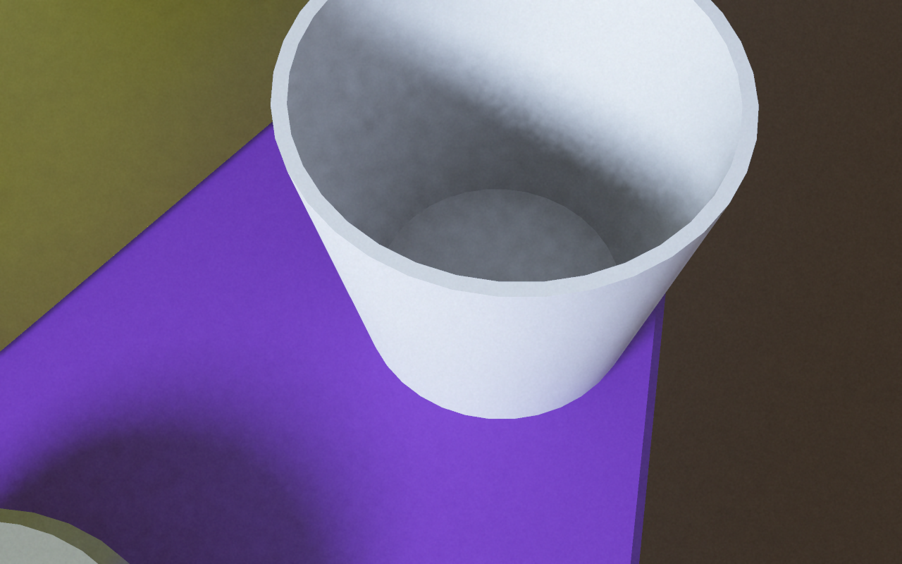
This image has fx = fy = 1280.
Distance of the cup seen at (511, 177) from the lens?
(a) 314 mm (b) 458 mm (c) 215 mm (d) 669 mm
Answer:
a
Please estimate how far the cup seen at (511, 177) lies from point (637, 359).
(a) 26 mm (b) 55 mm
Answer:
b
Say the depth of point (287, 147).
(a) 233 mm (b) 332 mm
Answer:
a
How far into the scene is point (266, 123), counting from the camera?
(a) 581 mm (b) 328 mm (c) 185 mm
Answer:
b
